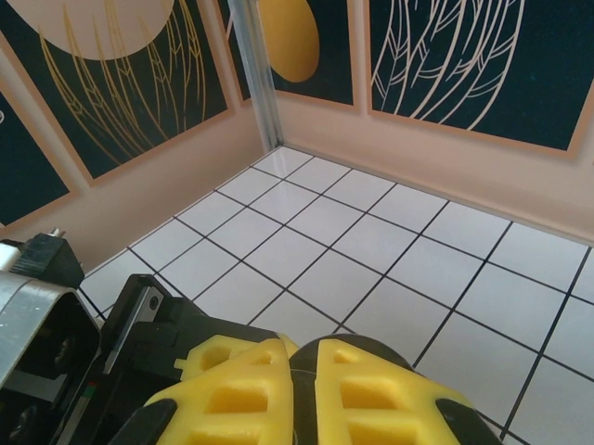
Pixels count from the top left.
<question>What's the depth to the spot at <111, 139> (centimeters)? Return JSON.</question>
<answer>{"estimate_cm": 64.1}</answer>
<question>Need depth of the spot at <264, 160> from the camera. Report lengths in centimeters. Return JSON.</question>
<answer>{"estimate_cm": 81.3}</answer>
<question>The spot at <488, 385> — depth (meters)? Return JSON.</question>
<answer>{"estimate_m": 0.384}</answer>
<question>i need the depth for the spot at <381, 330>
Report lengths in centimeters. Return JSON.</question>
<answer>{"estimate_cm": 45.2}</answer>
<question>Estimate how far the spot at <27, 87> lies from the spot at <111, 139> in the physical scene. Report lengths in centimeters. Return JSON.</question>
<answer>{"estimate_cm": 13.9}</answer>
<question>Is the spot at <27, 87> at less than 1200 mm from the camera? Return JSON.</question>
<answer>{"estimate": true}</answer>
